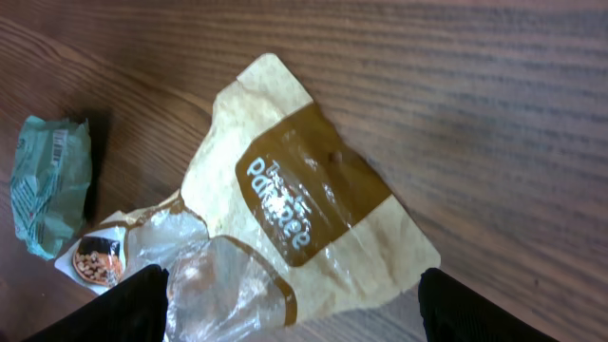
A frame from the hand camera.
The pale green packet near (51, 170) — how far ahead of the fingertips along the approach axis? about 14.6 cm
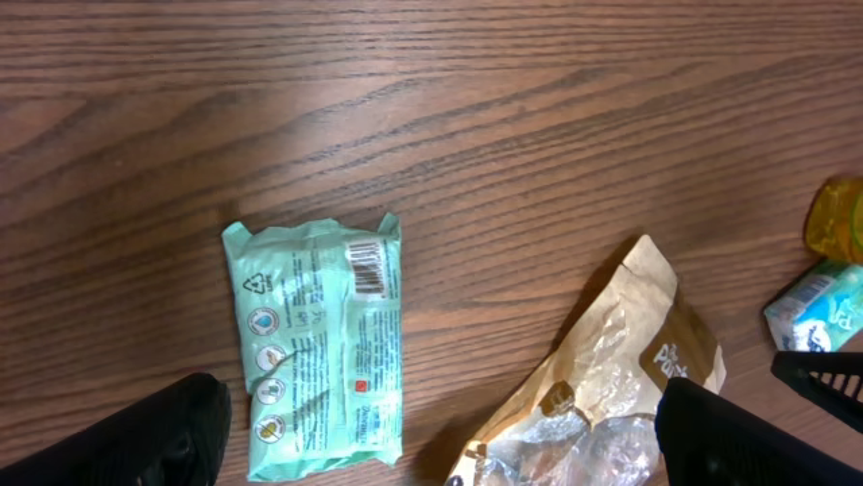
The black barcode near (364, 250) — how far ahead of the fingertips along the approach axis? about 10.9 cm
